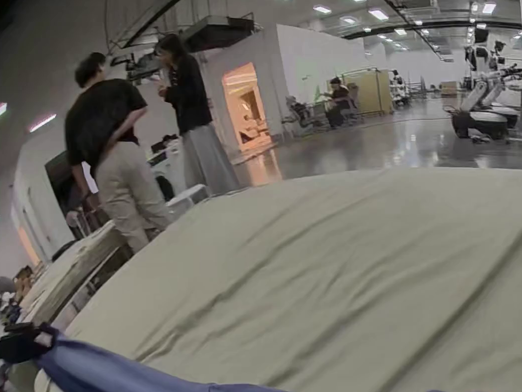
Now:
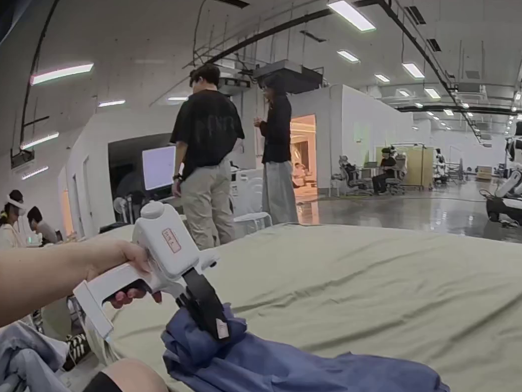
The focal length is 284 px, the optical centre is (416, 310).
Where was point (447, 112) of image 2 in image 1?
[399, 32]
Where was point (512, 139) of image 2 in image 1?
[472, 47]
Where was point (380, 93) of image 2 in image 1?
[322, 25]
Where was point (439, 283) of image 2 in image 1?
[365, 266]
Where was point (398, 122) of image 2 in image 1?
[347, 50]
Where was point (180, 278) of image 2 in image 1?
out of view
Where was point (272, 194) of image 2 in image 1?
[205, 161]
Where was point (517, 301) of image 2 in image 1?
[487, 283]
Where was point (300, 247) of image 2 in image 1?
[212, 233]
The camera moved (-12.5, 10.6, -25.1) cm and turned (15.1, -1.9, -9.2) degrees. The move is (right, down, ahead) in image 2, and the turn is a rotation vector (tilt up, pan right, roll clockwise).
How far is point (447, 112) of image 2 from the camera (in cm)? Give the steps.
Match in image 1: (399, 32)
Lens distortion: too large to triangulate
Estimated depth ≈ 636.7 cm
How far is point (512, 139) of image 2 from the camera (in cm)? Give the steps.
Match in image 1: (472, 47)
Lens distortion: too large to triangulate
Estimated depth ≈ 345.1 cm
